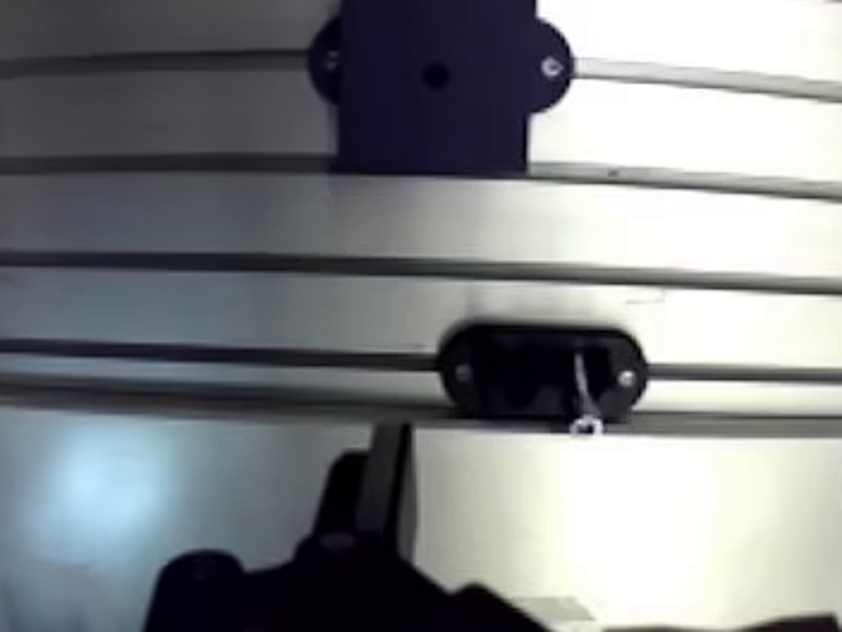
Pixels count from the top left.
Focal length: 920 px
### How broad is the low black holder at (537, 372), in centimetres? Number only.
4.8

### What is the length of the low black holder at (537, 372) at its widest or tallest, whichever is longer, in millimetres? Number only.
106

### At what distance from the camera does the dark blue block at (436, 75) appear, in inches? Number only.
13.5

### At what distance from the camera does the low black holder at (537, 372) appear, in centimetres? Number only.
45.0

